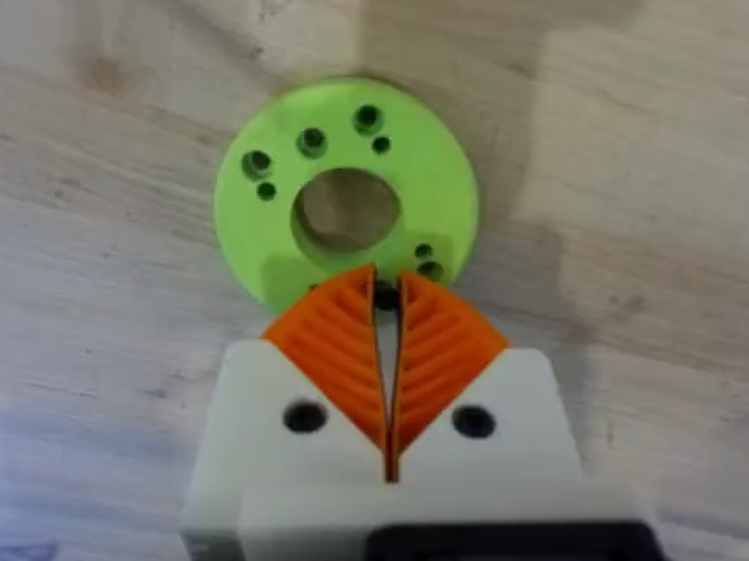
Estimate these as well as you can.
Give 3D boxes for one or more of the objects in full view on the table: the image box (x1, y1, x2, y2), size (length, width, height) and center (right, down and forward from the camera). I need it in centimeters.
- green round disc: [215, 78, 477, 312]; [8.7, 7.2, 2.1]; [-1.1, -3.3, 20.0] cm

